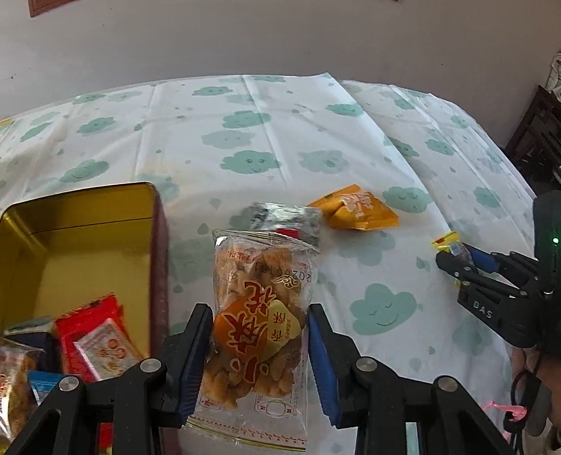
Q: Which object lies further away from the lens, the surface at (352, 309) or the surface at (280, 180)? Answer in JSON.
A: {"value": "surface at (280, 180)"}
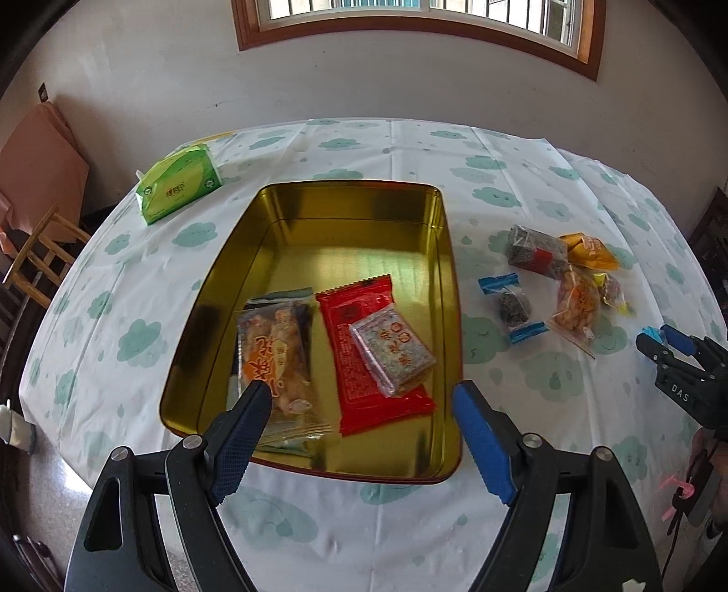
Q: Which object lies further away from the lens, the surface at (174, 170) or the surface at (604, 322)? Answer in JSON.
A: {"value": "surface at (174, 170)"}
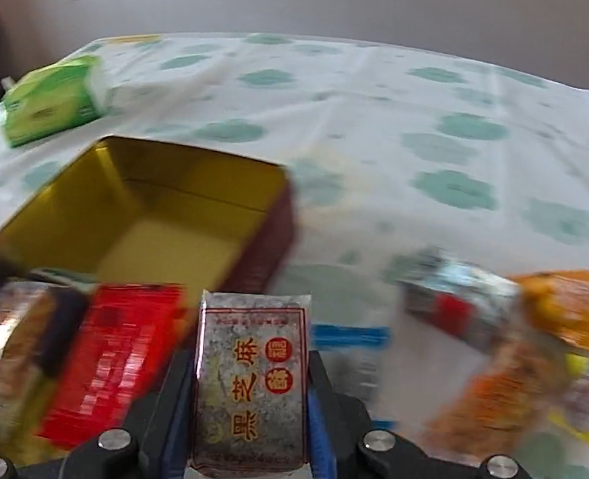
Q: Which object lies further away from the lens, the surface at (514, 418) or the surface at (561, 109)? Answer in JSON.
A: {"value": "surface at (561, 109)"}
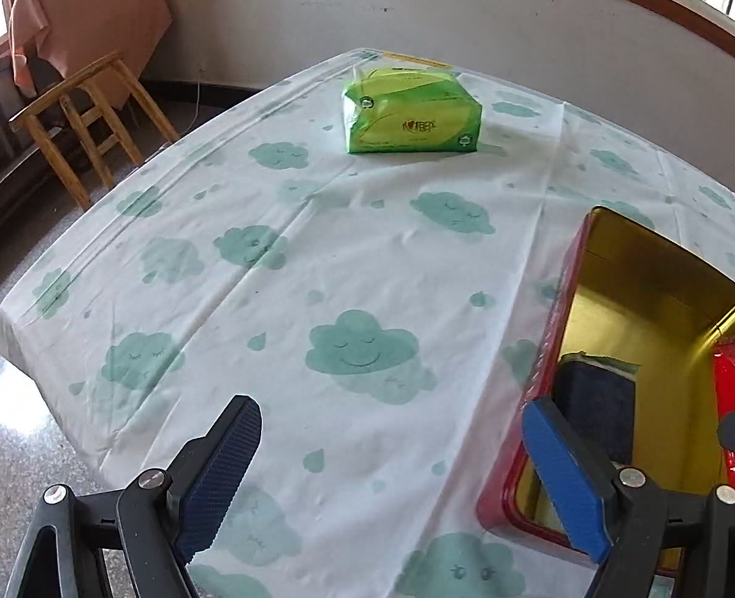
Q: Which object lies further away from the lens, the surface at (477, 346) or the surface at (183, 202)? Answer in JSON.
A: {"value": "surface at (183, 202)"}
